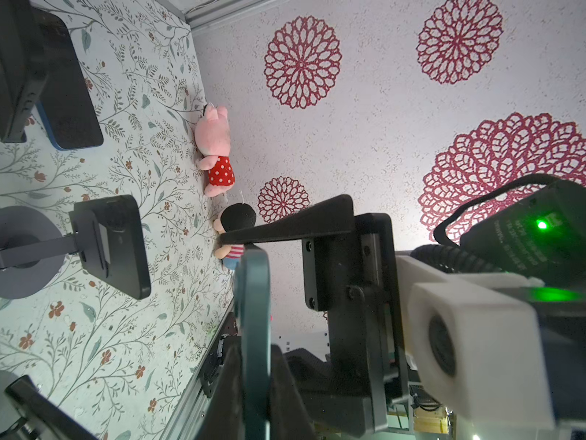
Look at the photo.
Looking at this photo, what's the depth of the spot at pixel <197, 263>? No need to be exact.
0.54 metres
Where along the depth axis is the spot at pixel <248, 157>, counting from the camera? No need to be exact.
0.77 metres
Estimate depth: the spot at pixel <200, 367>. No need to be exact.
0.51 metres
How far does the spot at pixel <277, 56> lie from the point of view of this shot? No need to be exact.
0.68 metres
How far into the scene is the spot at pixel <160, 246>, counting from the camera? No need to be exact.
0.42 metres
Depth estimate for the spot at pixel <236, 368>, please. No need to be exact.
0.08 metres
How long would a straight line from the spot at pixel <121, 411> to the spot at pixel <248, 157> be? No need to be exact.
0.64 metres
